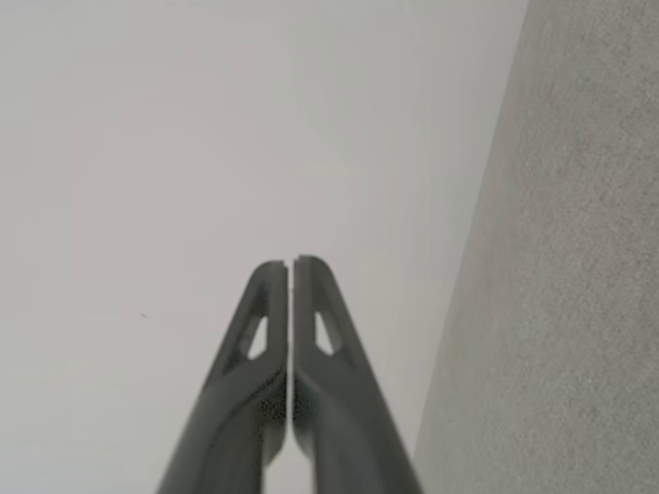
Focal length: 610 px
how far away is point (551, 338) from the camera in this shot 329 mm
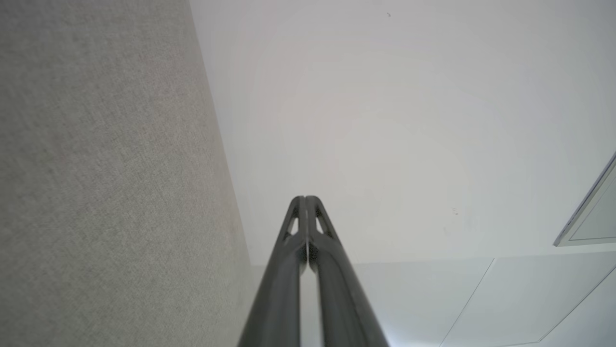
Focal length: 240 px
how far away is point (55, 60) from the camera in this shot 135 mm
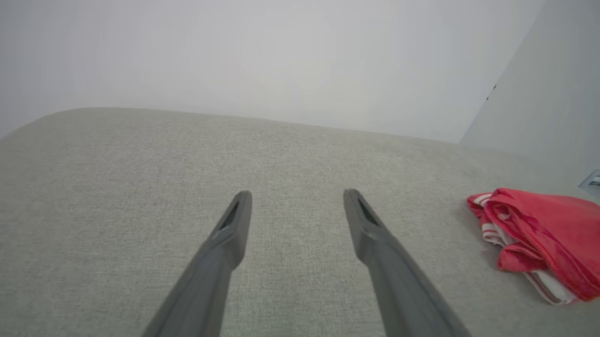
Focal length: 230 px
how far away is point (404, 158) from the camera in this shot 375 mm
